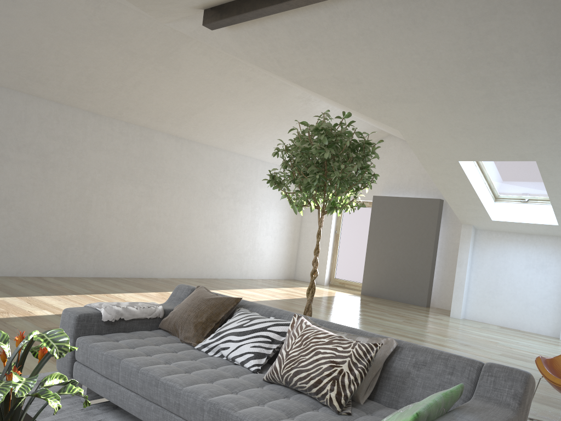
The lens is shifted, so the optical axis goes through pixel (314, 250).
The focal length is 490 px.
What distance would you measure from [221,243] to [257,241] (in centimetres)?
108

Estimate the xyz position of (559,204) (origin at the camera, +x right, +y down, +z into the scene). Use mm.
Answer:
(3582, -681, 7095)

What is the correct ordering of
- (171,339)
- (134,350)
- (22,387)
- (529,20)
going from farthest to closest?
(529,20) → (171,339) → (134,350) → (22,387)

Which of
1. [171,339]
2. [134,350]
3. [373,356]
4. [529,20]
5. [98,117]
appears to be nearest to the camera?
[373,356]

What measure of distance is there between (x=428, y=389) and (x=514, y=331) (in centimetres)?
652

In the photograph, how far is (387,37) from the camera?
5187 millimetres

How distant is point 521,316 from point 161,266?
6679mm

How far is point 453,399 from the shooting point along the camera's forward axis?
1904 millimetres

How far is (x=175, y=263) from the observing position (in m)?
9.73

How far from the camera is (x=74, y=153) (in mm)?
7952

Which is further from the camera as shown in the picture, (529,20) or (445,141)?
(445,141)

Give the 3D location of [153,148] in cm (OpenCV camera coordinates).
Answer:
(-299, -190, 906)

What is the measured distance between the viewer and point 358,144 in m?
3.33

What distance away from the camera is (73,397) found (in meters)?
2.98

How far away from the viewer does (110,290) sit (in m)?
7.22

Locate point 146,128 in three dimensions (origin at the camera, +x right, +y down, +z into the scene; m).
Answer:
(-3.07, -2.24, 8.90)

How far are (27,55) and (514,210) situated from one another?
761 centimetres

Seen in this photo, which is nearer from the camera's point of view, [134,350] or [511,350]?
[134,350]

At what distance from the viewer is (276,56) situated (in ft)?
20.3

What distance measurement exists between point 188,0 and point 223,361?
4.14m

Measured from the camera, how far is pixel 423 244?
33.2 ft

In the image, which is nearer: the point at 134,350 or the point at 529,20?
the point at 134,350

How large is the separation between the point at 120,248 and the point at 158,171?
1600 millimetres
